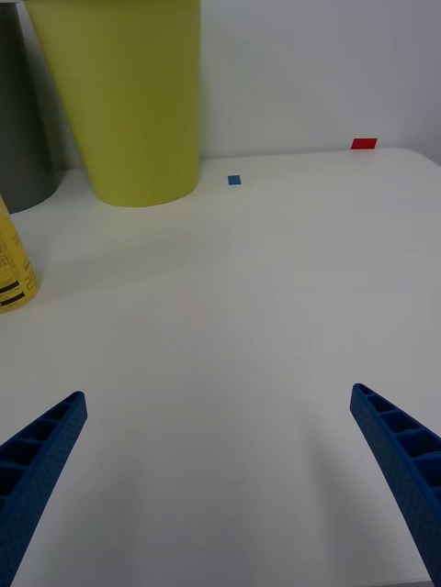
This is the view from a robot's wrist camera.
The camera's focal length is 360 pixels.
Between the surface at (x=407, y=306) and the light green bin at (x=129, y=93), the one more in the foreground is the surface at (x=407, y=306).
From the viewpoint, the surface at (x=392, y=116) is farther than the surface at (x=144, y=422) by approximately 0.37 m.
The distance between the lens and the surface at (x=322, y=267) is 0.37 m.
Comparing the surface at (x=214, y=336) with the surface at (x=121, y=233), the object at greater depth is the surface at (x=121, y=233).
